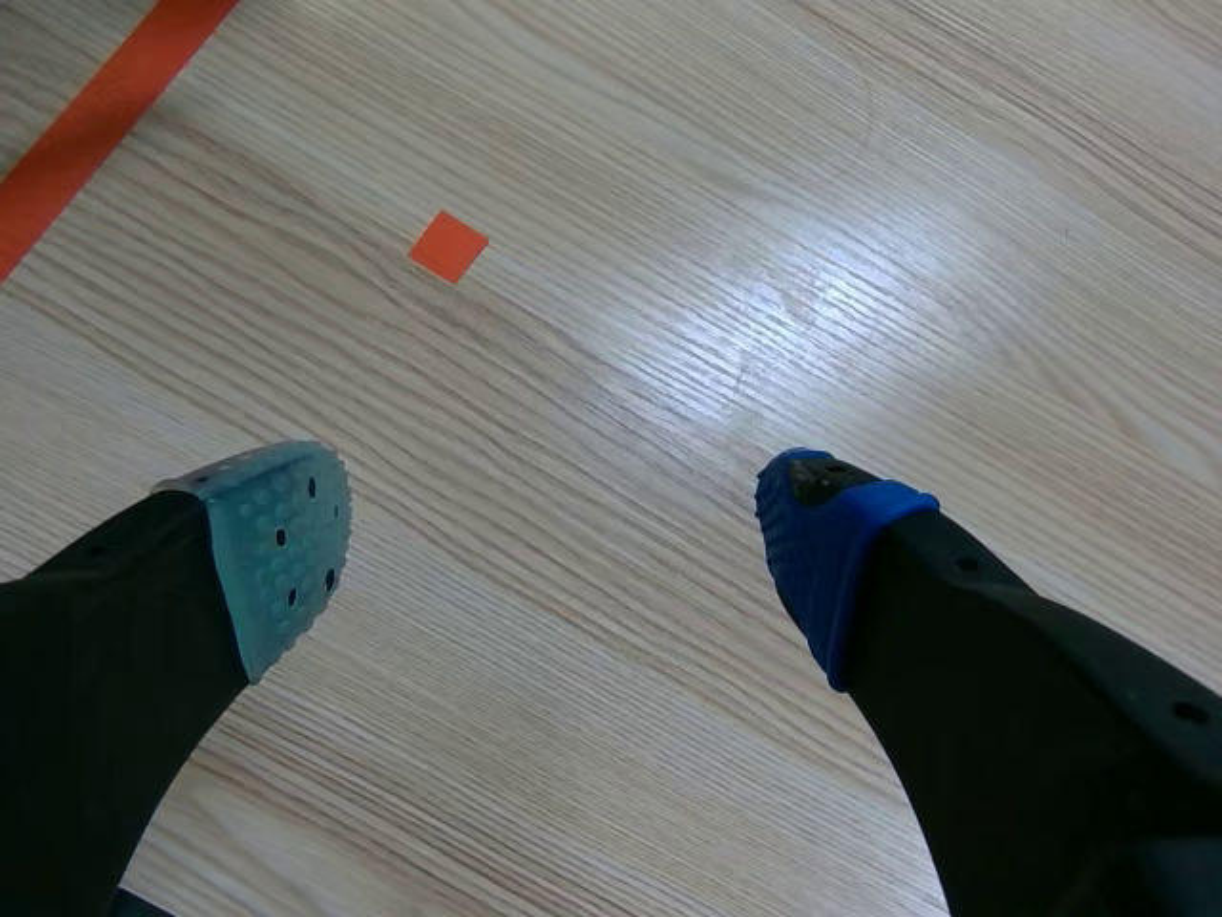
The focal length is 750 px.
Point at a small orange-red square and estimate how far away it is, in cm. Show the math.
Position in the image: (447, 249)
Endpoints: (432, 272), (463, 224)
Size in pixels = sqrt((463 - 432)**2 + (272 - 224)**2) = 57 px
Actual size ~ 2.0 cm
Distance = focal length * actual size / size in pixels = 750 * 2.0 / 57 = 26.3 cm
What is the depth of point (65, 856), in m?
0.070
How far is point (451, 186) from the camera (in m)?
0.258
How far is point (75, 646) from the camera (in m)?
0.071
